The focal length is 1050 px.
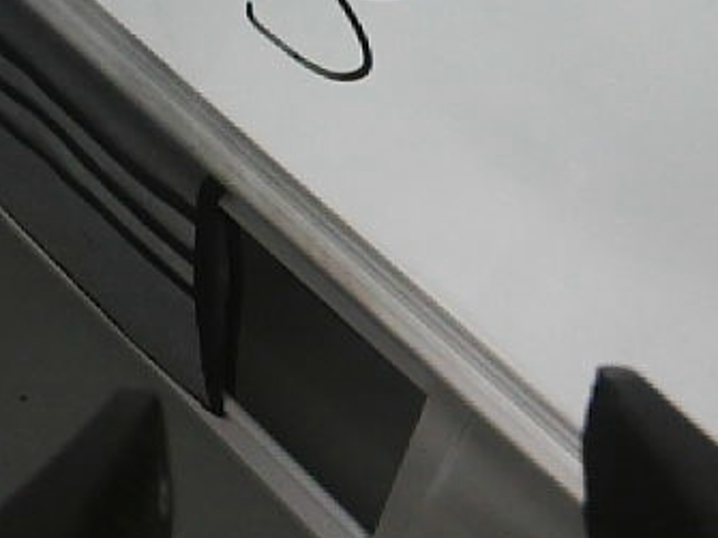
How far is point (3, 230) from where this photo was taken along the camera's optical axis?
1262 millimetres

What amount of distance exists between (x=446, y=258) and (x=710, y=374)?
0.086 m

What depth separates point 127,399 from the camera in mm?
111

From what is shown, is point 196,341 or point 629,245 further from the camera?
point 196,341

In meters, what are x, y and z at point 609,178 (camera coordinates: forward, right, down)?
(0.295, 0.071, -0.025)

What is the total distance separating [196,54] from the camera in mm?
367

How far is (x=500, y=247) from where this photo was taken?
321mm

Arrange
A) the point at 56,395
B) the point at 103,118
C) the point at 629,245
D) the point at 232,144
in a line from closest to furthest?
the point at 629,245
the point at 232,144
the point at 103,118
the point at 56,395

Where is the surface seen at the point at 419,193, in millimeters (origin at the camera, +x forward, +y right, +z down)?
(332, 19, -24)

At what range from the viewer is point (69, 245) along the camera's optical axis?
2.309 ft

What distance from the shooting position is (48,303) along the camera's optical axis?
1.227 m

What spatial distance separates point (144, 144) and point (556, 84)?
264 mm

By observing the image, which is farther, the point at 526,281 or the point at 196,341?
the point at 196,341

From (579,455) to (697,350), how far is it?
0.052m

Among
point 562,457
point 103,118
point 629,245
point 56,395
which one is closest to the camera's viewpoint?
point 629,245

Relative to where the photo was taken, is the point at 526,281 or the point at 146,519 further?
the point at 526,281

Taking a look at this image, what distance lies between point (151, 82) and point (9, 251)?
0.935m

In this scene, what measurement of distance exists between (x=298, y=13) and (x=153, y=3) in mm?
64

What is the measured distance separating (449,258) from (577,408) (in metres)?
0.060

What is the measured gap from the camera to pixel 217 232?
515mm

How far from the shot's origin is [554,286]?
314 millimetres

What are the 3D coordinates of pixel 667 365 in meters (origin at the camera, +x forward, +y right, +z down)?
(0.301, 0.088, 0.027)

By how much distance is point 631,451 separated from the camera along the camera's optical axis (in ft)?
0.324
